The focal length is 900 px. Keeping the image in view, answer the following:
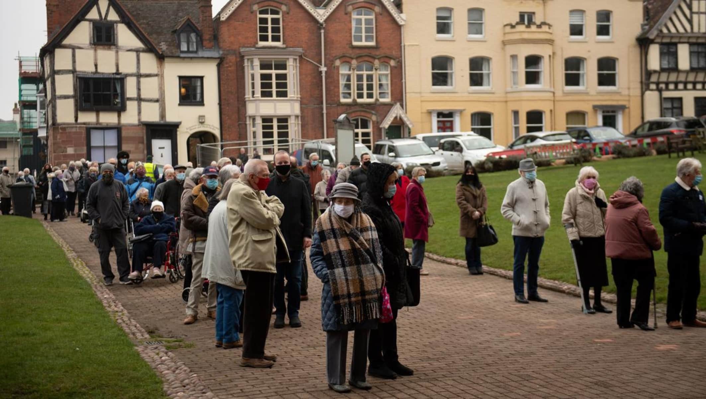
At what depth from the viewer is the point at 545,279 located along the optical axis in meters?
15.5

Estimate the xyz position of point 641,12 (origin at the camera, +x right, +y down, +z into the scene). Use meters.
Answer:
(16.90, -10.96, 52.69)

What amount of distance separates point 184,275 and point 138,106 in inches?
1263

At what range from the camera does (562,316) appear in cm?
1223

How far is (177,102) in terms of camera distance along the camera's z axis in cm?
4472

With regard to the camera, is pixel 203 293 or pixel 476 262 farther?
pixel 476 262

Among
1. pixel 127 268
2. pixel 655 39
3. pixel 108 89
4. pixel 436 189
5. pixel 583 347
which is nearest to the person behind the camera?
pixel 583 347

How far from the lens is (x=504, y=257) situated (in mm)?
17938

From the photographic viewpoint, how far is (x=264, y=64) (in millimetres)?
46438

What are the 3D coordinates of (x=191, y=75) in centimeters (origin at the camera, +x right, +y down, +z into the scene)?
(-812, -620, 4512)

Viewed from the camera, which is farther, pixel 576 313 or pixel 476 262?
pixel 476 262

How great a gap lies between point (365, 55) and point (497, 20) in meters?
8.08

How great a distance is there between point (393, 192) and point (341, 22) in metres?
40.5

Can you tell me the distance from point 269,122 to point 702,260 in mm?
33034

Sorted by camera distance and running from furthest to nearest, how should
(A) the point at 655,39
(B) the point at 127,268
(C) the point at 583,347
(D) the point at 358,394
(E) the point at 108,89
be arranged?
(A) the point at 655,39 → (E) the point at 108,89 → (B) the point at 127,268 → (C) the point at 583,347 → (D) the point at 358,394

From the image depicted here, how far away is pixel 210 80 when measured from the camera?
45.5m

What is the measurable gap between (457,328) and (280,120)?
36.5 metres

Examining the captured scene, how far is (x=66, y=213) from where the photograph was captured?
1276 inches

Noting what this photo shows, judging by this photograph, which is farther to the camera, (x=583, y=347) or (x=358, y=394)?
(x=583, y=347)

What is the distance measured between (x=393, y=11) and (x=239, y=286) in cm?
4033

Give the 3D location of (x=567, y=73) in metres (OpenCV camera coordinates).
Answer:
(12.19, -7.15, 50.97)

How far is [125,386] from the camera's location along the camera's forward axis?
784cm

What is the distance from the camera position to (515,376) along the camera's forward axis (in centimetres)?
833
